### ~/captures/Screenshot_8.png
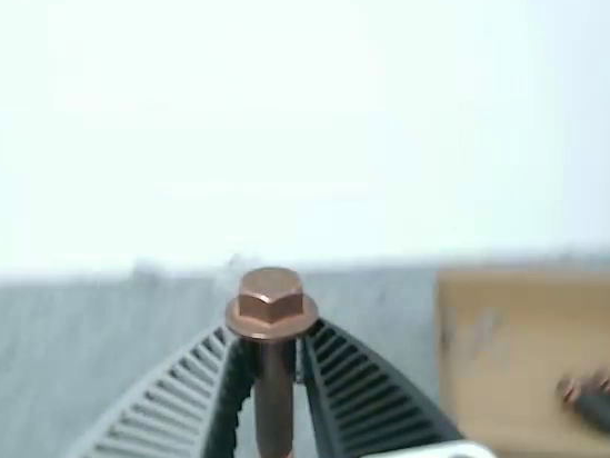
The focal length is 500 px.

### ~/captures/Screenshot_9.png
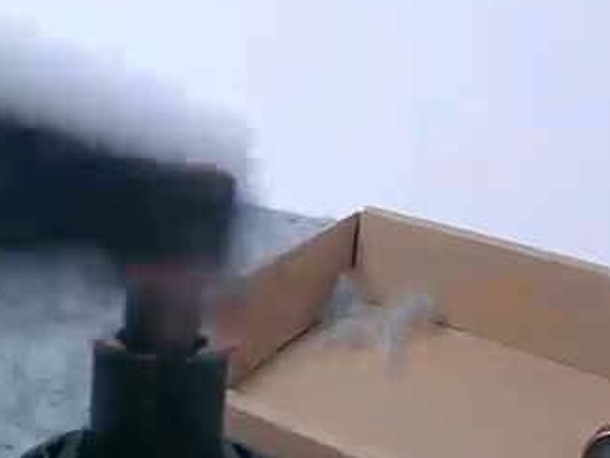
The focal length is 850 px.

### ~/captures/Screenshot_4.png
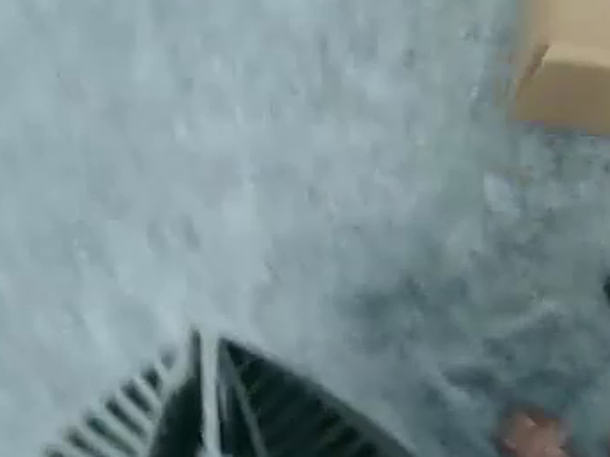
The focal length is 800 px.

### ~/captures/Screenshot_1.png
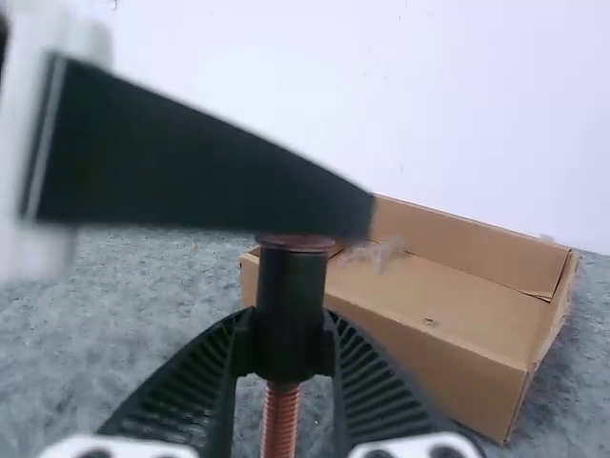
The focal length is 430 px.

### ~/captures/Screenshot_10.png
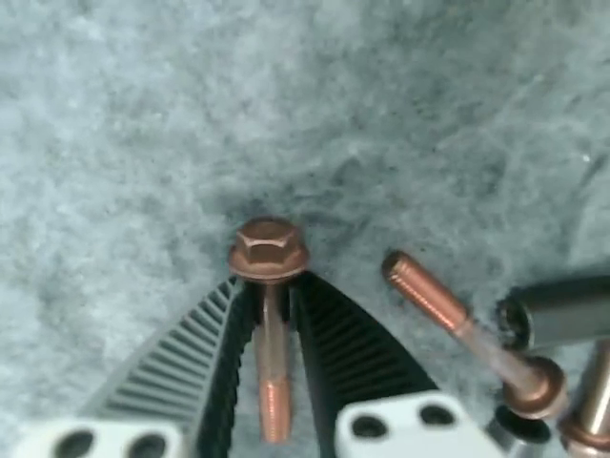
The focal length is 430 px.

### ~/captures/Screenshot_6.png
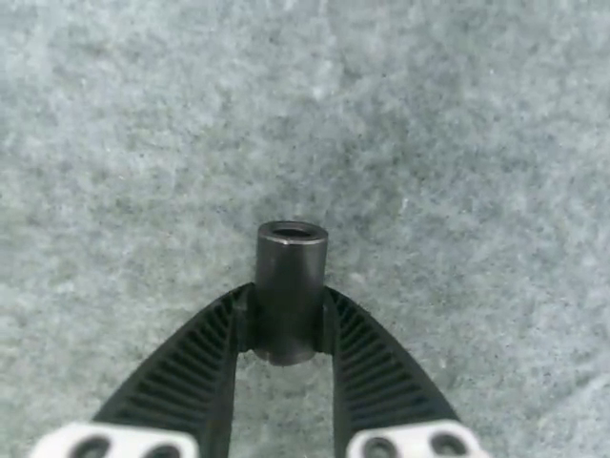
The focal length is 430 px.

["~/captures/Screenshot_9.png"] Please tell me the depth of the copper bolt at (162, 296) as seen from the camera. 10.8 cm
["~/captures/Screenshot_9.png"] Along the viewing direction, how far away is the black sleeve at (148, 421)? 10.7 cm
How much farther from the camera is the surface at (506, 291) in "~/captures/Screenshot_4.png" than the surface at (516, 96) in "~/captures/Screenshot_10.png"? 11.0 cm
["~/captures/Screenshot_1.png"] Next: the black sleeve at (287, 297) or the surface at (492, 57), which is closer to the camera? the black sleeve at (287, 297)
